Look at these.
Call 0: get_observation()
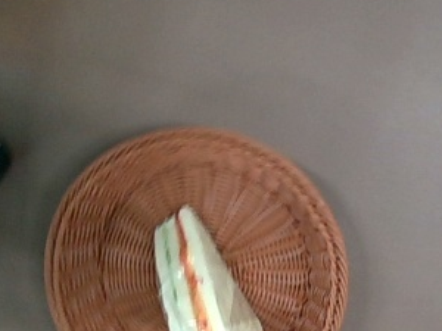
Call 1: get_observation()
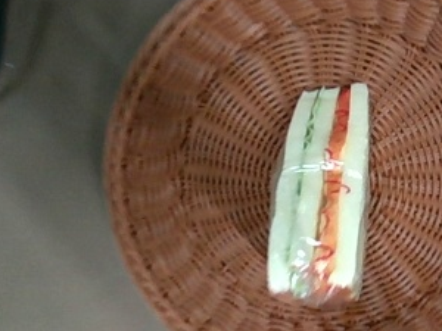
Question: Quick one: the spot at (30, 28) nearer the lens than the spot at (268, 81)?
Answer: nope

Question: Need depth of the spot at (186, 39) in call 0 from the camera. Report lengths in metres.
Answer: 0.595

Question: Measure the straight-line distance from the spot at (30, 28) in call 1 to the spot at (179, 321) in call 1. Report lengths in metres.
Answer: 0.246

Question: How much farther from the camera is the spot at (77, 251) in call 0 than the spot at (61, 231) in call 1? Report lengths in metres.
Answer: 0.118

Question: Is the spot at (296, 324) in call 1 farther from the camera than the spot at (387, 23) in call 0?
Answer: nope

